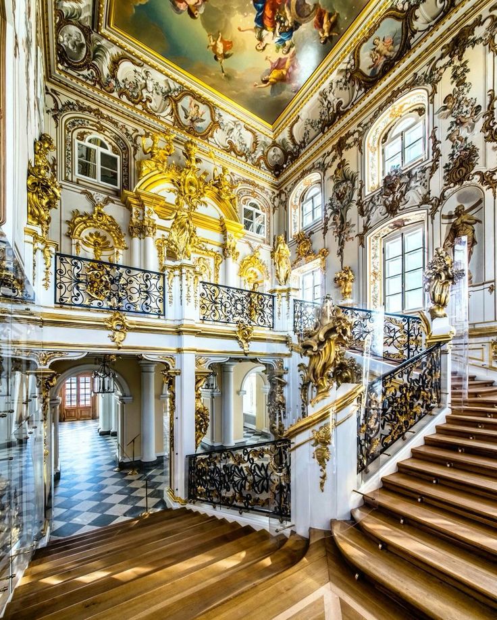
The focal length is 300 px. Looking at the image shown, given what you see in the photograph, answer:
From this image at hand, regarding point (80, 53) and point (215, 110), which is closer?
point (80, 53)

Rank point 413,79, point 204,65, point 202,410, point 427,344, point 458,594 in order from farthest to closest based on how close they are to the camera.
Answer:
point 204,65 > point 413,79 > point 202,410 > point 427,344 > point 458,594

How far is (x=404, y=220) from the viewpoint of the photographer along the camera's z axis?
719 cm

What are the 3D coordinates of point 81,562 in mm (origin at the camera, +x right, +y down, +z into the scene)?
(-1738, 2633, 3148)

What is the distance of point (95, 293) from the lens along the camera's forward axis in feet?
17.0

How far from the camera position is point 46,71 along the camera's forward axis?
7.26m

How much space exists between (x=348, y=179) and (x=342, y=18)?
371 centimetres

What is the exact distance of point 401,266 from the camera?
7188 millimetres

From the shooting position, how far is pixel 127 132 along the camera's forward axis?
8.59 metres

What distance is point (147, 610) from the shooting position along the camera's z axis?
199 cm

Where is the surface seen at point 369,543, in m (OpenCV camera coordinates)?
(0.89, 1.72, 2.22)

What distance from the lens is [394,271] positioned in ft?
24.2

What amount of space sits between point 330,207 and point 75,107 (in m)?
7.41

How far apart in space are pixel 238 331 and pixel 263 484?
295 centimetres

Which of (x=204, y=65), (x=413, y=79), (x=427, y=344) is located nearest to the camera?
(x=427, y=344)

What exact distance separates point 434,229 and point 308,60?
6.11 metres

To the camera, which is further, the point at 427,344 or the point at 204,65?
the point at 204,65

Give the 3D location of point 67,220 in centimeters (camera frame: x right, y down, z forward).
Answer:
(-453, -225, 757)

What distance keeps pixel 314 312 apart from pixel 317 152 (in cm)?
863

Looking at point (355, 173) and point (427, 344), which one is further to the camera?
point (355, 173)

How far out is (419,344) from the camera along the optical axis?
5441 millimetres

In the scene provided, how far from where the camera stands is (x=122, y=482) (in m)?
7.43

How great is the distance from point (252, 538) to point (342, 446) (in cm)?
168
